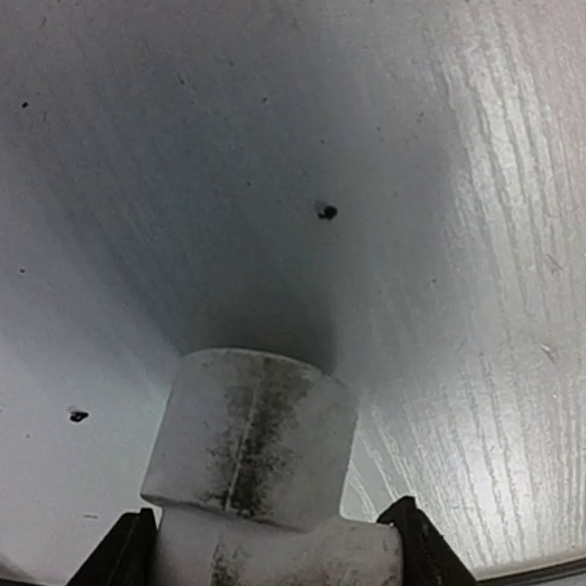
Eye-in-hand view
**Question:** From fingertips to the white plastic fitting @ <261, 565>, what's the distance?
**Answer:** 1.9 cm

